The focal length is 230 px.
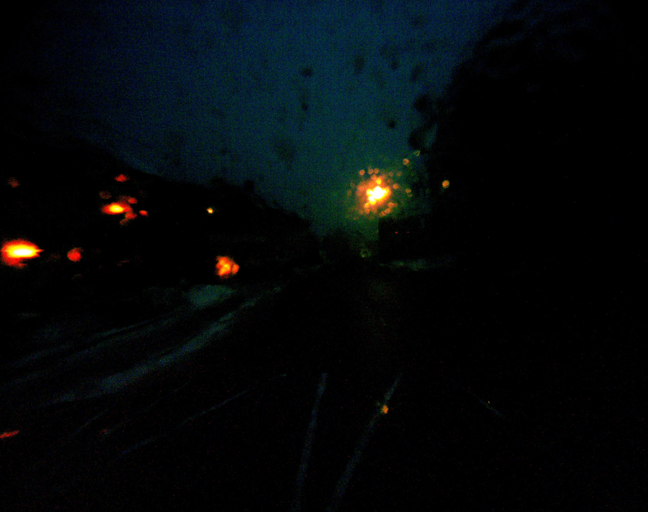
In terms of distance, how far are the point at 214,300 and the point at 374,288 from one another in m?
7.15

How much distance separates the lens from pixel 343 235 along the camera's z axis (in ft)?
223

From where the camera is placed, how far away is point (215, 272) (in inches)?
615

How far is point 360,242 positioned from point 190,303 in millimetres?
67695

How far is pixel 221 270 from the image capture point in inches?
639

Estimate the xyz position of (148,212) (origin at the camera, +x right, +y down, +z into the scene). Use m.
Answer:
(-10.25, -2.63, 13.15)

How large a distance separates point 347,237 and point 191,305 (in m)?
61.1

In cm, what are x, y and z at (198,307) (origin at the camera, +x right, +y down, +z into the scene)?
(-401, 155, 717)

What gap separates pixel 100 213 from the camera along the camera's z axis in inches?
471

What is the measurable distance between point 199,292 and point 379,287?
830 centimetres

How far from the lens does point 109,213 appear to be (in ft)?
41.4

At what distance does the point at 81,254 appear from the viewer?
1111 cm

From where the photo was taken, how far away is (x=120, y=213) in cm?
1344

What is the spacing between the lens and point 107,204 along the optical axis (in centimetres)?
1280

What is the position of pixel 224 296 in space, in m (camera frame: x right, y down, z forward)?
(-4.01, 1.51, 9.03)

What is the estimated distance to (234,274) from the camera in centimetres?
1738
